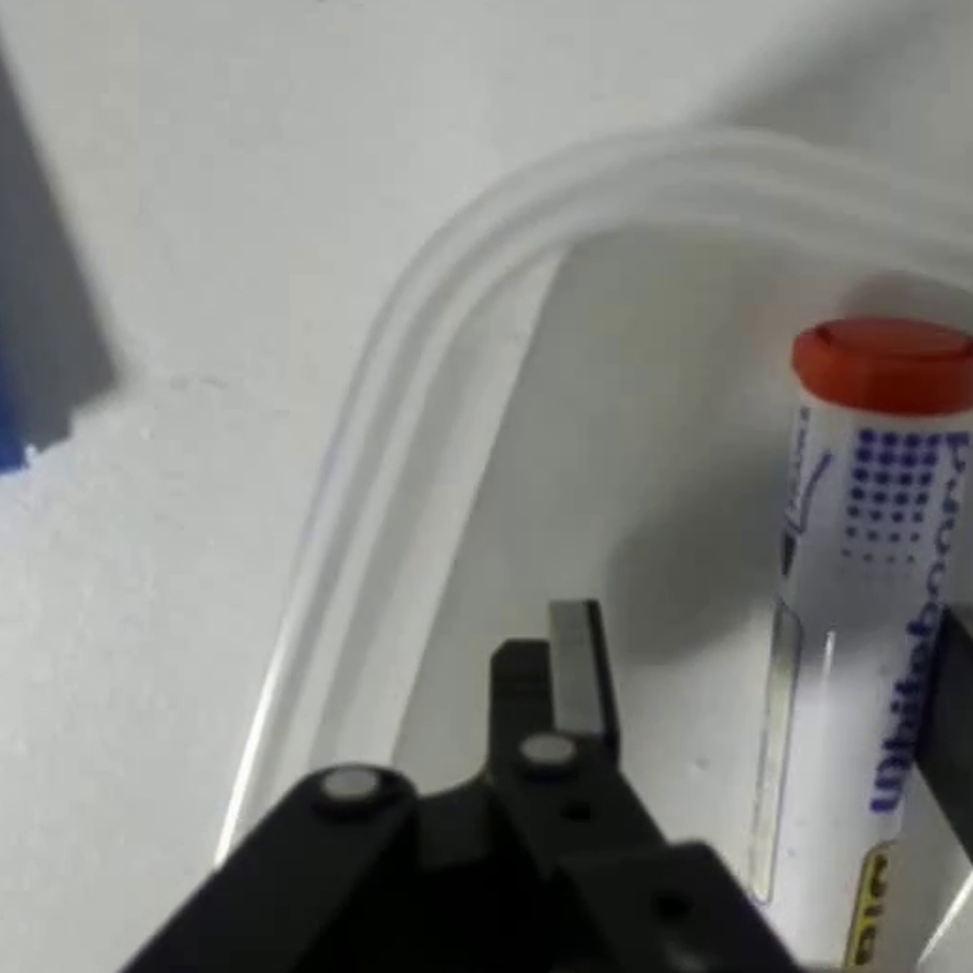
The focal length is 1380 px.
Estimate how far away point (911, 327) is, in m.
0.160
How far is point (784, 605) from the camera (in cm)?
16.4
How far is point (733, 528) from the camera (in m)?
0.180
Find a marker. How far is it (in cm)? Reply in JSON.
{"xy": [893, 372], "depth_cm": 14.6}
